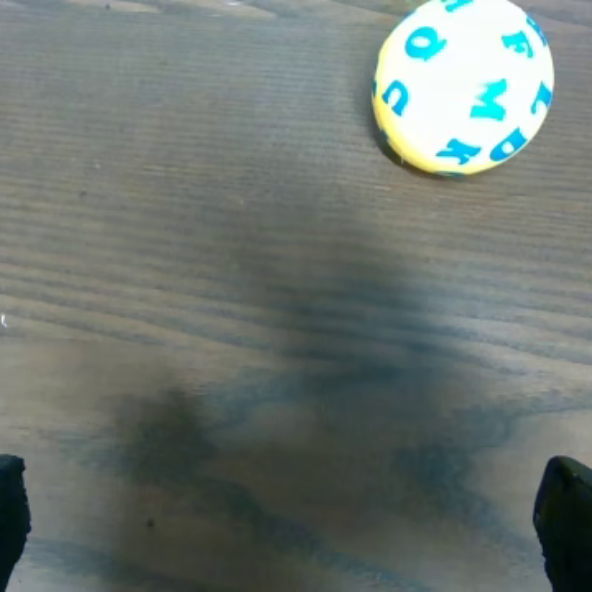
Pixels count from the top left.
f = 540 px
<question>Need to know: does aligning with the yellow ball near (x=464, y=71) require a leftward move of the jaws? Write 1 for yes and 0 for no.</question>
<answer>0</answer>
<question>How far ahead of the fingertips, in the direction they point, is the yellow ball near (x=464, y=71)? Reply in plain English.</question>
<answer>Only counting the approach direction, the yellow ball near (x=464, y=71) is forward of the fingertip plane by 0.118 m.</answer>
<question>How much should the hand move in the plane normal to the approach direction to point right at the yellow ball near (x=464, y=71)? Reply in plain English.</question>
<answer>The sideways and vertical offset from the gripper's axis to the yellow ball near (x=464, y=71) is 0.063 m right and 0.062 m up.</answer>
